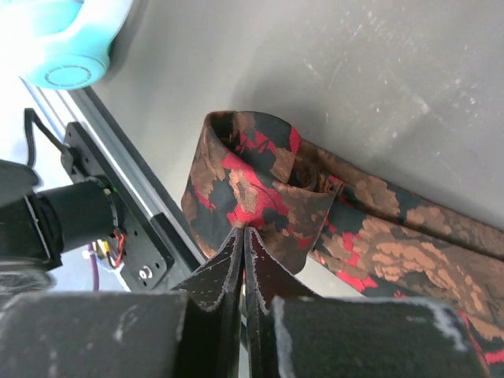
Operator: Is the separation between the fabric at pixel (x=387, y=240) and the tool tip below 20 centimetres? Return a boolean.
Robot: True
